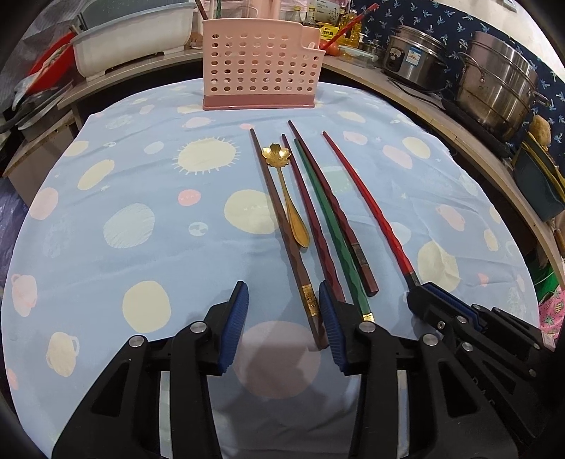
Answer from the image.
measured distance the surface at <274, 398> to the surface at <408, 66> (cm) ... 96
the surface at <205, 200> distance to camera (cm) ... 17
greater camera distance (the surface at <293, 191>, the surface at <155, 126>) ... surface at <155, 126>
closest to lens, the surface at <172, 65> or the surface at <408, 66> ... surface at <172, 65>
